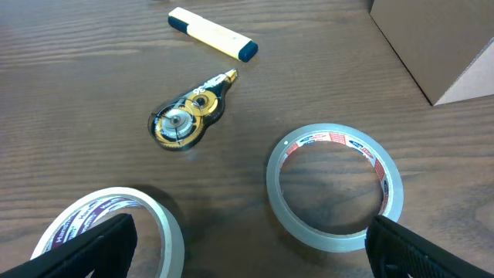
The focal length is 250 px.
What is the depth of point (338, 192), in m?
0.184
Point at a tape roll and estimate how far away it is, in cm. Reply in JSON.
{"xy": [329, 132], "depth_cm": 20.1}
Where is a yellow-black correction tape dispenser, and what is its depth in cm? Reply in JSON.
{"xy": [181, 119], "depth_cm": 21.5}
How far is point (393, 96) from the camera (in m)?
0.222
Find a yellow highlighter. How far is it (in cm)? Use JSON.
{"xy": [227, 41], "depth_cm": 25.8}
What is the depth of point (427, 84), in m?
0.216
